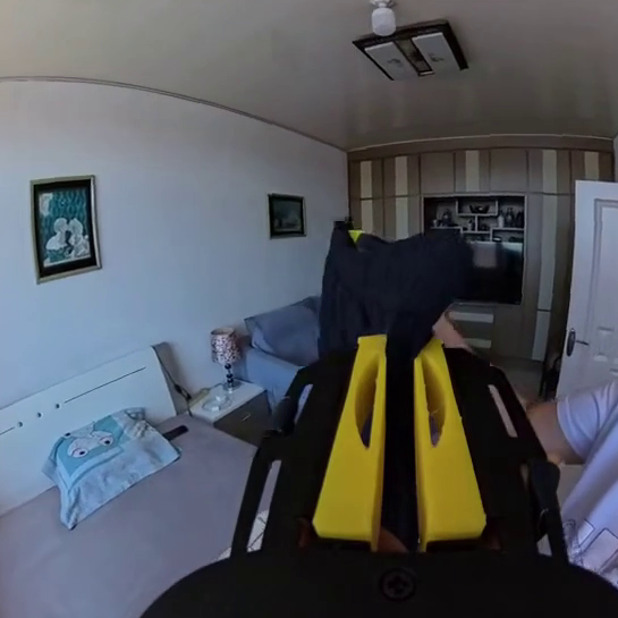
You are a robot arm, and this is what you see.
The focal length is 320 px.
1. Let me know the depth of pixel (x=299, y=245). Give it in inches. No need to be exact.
~181 in
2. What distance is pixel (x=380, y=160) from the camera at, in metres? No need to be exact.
~5.19 m
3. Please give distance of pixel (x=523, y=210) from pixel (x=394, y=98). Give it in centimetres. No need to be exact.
~267 cm
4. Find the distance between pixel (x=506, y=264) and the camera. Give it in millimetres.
~4285 mm
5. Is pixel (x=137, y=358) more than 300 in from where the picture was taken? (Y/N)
N
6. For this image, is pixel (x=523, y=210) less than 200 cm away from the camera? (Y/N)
N
